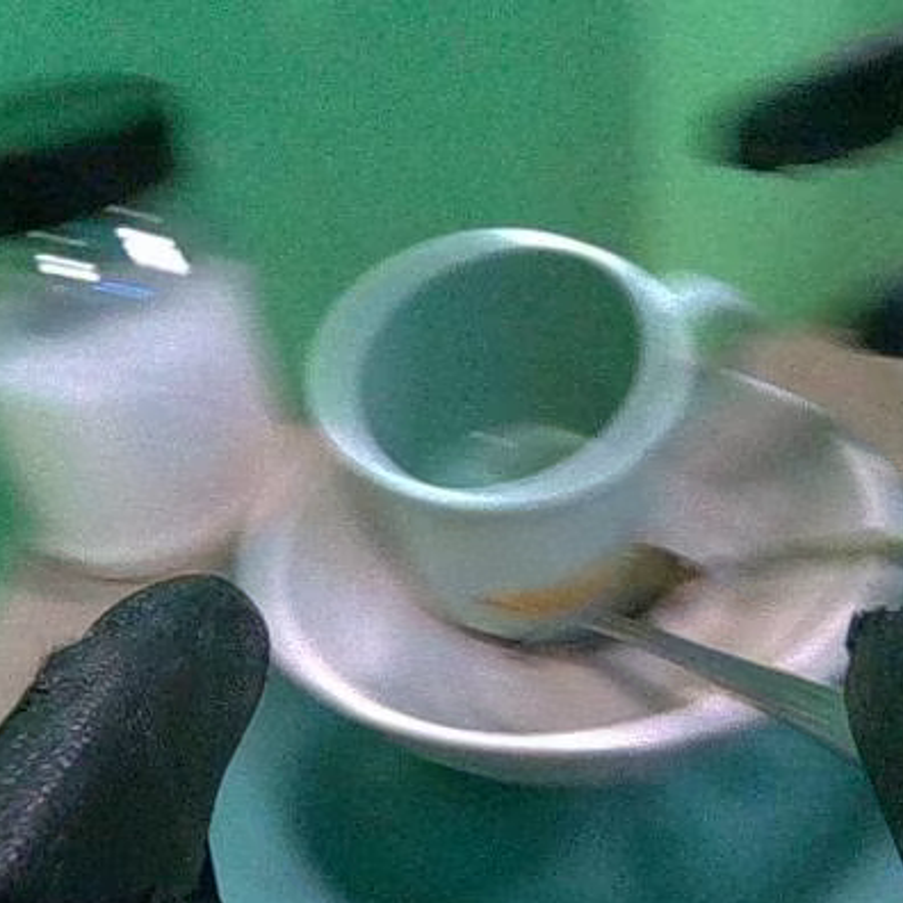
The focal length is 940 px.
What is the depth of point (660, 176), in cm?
38.7
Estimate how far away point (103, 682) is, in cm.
7.2
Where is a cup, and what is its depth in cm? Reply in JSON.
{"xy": [527, 416], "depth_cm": 25.9}
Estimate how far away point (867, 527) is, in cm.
20.8
